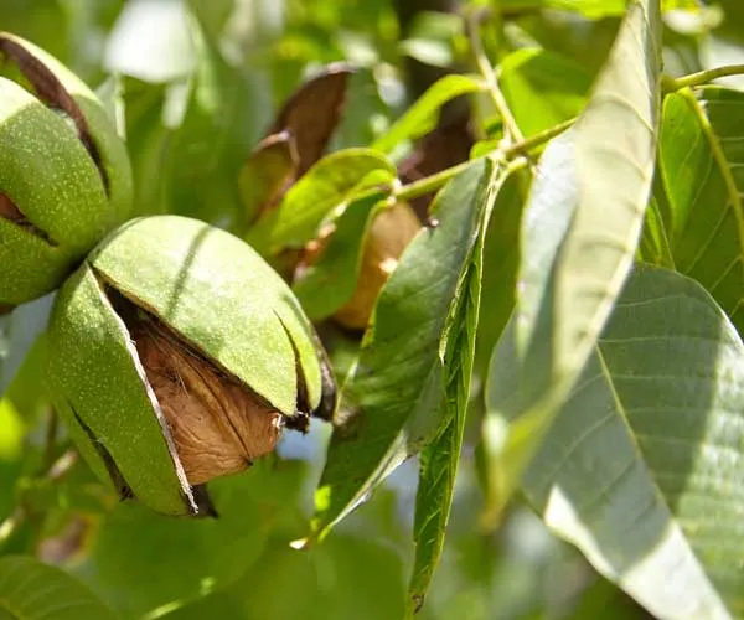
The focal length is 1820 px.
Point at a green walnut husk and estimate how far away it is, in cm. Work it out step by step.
Pixel: (180, 360)
Endpoints: (148, 218), (207, 513)
Apparent size = √((207 − 148)² + (513 − 218)²) = 301 px
True size ≈ 5.2 cm
Depth = focal length × true size ÷ apparent size = 1820 × 5.2 ÷ 301 = 31.4 cm
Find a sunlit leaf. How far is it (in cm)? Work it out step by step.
Pixel: (404, 355)
Endpoints: (326, 530), (479, 161)
Apparent size = √((479 − 326)² + (530 − 161)²) = 399 px
True size ≈ 7.1 cm
Depth = focal length × true size ÷ apparent size = 1820 × 7.1 ÷ 399 = 32.4 cm
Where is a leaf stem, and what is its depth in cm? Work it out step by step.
Pixel: (459, 168)
Endpoints: (392, 197), (575, 119)
Apparent size = √((575 − 392)² + (197 − 119)²) = 199 px
True size ≈ 3.8 cm
Depth = focal length × true size ÷ apparent size = 1820 × 3.8 ÷ 199 = 34.8 cm
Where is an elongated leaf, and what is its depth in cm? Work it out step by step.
Pixel: (453, 412)
Endpoints: (412, 613), (494, 166)
Apparent size = √((494 − 412)² + (613 − 166)²) = 454 px
True size ≈ 7.6 cm
Depth = focal length × true size ÷ apparent size = 1820 × 7.6 ÷ 454 = 30.5 cm
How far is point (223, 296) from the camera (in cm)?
31.1
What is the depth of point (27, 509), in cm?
38.9
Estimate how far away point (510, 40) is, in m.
0.441
